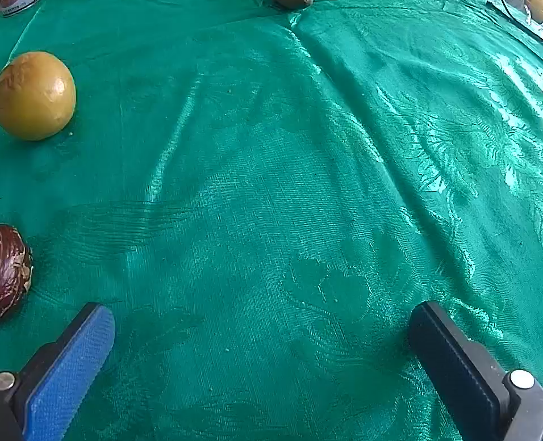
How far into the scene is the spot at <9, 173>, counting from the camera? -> 6.0 in
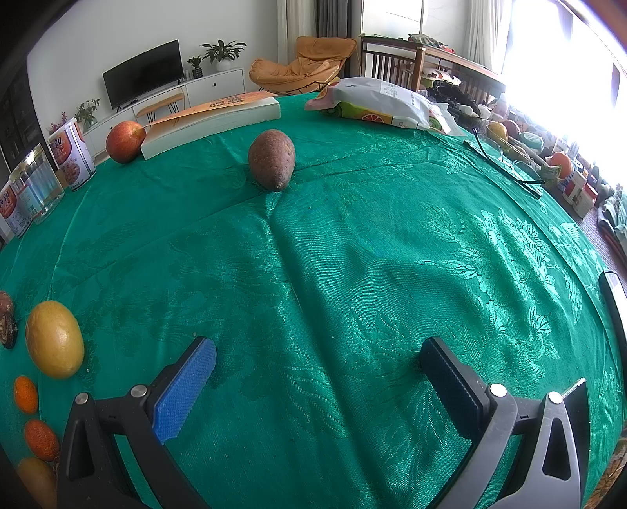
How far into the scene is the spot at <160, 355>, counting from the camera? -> 4.2 in
